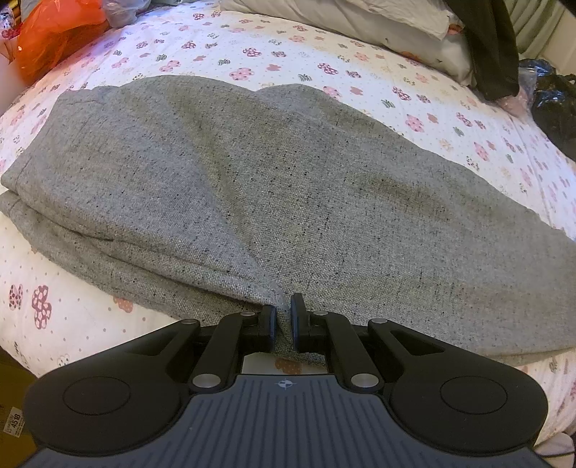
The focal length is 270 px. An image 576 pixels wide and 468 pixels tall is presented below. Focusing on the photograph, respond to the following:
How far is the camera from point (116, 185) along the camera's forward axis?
14.6 cm

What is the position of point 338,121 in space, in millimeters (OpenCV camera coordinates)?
(49, -108, 225)

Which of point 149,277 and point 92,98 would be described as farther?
point 92,98

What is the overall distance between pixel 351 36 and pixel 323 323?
543 mm

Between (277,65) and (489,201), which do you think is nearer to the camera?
(489,201)

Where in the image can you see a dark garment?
(493,47)

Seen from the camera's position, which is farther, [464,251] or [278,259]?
[464,251]

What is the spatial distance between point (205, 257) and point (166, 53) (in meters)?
0.369

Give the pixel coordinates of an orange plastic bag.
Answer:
(58, 36)

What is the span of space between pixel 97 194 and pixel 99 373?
0.426 feet

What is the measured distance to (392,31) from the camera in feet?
1.168

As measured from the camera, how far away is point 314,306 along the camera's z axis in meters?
0.146

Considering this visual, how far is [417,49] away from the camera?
36.8 centimetres

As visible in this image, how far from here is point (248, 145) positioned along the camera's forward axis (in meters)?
0.182

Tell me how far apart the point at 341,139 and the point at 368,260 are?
9.9cm

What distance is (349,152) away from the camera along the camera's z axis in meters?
0.197

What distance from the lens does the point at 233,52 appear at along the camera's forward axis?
31.6 cm

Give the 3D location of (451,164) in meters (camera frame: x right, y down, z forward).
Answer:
(0.164, -0.075, 0.221)

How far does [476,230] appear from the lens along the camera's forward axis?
0.641 ft

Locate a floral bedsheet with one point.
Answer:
(251, 54)
